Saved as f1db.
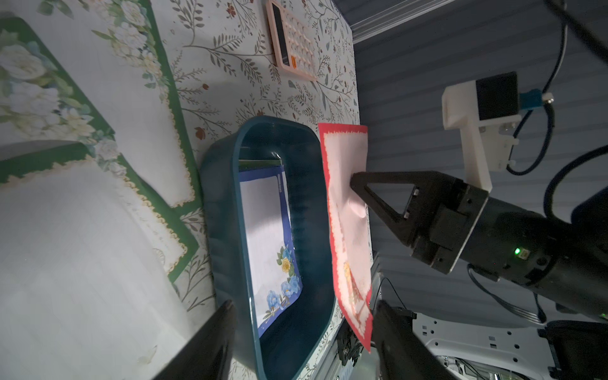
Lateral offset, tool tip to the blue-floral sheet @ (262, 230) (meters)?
left 0.049 m
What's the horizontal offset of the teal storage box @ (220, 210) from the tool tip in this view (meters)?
left 0.070 m
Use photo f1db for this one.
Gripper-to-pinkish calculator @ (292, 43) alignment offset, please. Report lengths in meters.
left 0.017 m; up 0.129 m
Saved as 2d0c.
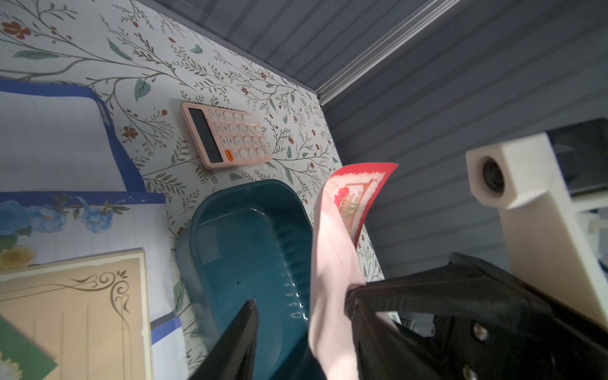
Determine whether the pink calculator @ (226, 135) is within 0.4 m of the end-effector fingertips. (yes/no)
yes
